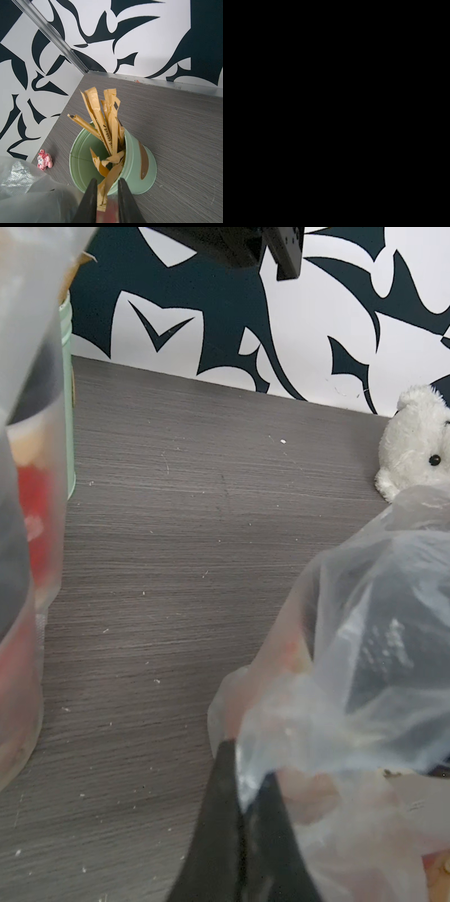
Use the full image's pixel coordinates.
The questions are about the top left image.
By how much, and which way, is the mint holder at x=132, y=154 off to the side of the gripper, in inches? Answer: 1.2 inches to the right
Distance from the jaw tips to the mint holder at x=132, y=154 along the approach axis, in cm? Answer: Approximately 6.9 centimetres
